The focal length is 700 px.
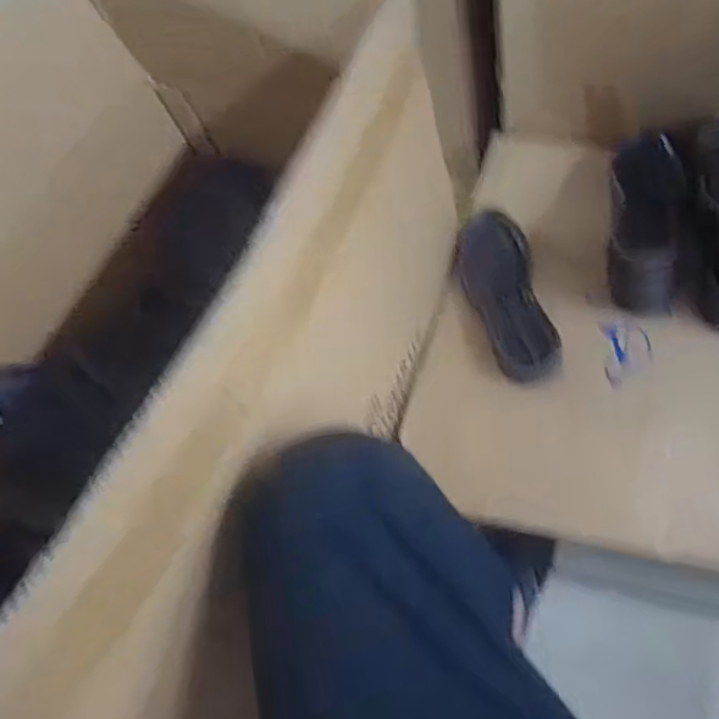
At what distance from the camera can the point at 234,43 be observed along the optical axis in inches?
37.08

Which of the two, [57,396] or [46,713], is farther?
[57,396]

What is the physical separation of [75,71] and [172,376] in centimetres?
53.8

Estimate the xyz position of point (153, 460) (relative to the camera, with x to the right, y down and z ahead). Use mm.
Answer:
(-106, 53, 428)

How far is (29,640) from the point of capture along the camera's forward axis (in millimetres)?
406

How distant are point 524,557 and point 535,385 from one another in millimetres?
185

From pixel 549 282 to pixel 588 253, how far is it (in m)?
0.06

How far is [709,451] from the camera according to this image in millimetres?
661

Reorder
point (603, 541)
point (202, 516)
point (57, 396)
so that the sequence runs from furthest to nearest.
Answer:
point (57, 396) > point (603, 541) > point (202, 516)

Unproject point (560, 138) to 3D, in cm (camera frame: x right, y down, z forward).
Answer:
(27.7, -30.3, 90.2)

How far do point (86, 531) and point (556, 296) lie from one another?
1.909 feet

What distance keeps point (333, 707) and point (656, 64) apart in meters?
0.71

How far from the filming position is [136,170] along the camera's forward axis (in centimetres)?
88.8

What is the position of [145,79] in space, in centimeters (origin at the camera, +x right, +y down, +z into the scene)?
(-23.6, -32.9, 86.2)

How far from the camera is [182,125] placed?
90.9 centimetres

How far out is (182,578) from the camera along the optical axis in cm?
49.9

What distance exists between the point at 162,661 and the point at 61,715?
0.245 ft

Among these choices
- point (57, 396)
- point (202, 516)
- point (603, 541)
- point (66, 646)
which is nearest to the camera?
point (66, 646)

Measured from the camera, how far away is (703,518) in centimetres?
64.3

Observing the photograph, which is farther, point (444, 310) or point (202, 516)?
point (444, 310)

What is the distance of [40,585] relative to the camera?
0.40 metres

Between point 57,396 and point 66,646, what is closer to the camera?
point 66,646

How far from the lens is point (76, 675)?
1.475 feet
